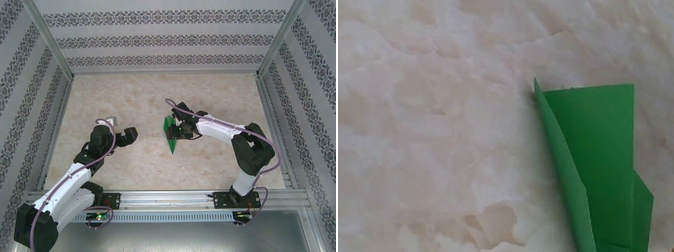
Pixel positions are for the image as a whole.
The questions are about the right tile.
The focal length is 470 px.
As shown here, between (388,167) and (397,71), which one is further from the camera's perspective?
(397,71)

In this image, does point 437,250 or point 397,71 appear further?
point 397,71

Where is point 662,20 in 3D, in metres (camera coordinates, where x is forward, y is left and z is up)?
(0.540, -0.170, 0.116)

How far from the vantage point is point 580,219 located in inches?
11.93

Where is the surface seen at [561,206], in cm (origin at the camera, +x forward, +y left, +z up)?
(32.2, -3.6, -5.4)

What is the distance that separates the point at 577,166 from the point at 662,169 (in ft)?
0.45

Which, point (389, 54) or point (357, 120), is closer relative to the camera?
point (357, 120)

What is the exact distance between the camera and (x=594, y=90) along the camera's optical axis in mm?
305

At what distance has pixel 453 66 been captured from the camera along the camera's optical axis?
31.1cm

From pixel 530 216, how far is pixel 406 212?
0.292ft

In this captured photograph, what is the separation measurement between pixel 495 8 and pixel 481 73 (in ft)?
0.22

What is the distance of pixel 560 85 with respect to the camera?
37.5 centimetres

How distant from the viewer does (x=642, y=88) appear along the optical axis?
45.3 cm

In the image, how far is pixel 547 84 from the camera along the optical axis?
1.204 ft

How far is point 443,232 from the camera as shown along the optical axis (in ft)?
0.84

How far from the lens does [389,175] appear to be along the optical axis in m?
0.25

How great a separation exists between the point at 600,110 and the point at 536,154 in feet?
0.18
